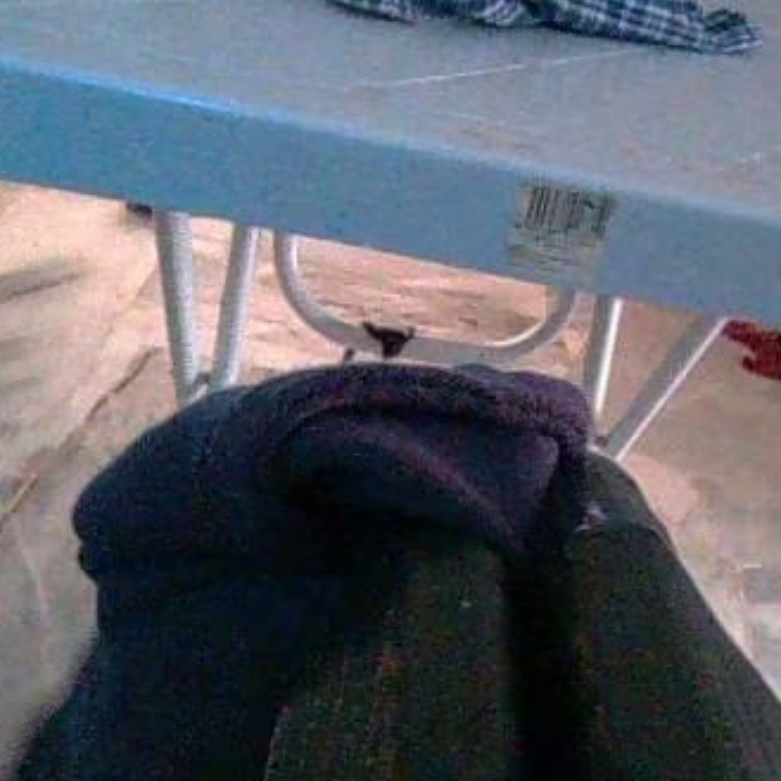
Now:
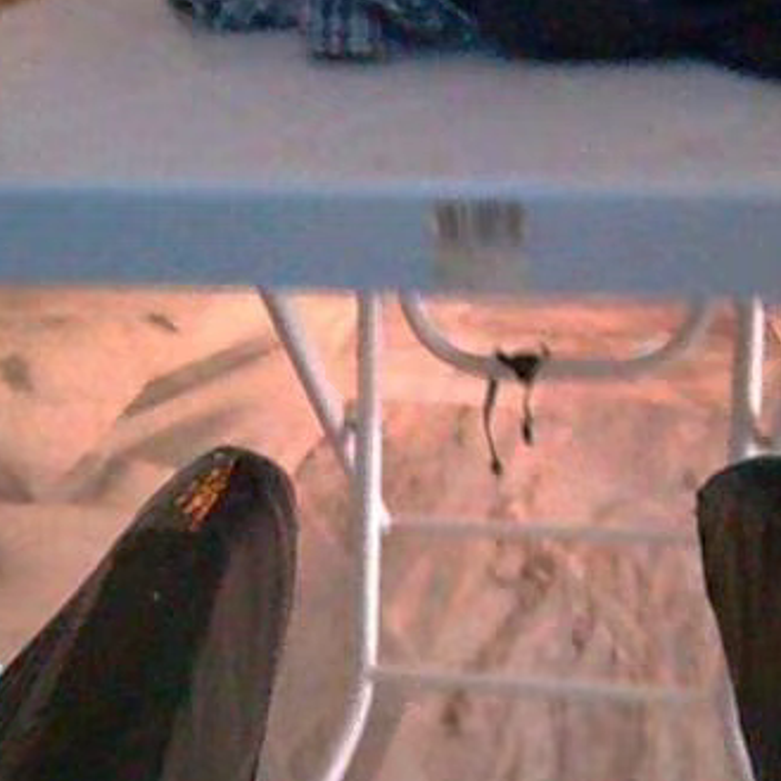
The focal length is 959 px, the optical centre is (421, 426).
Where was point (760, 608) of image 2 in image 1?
on the gripper
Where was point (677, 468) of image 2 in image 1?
hidden
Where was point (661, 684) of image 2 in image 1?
hidden
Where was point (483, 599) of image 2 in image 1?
hidden
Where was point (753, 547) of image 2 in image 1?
on the gripper
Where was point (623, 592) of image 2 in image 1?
hidden
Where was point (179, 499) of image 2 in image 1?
on the gripper
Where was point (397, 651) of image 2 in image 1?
hidden
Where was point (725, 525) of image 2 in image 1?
on the gripper
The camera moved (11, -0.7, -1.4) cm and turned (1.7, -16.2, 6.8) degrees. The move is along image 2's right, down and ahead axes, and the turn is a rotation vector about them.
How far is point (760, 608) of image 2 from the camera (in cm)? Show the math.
Same point in image 1: it moves with the camera, so can't triangulate
Depth ≈ 8.8 cm
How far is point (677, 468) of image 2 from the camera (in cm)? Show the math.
Same point in image 1: hidden, so can't triangulate
Depth ≈ 130.0 cm
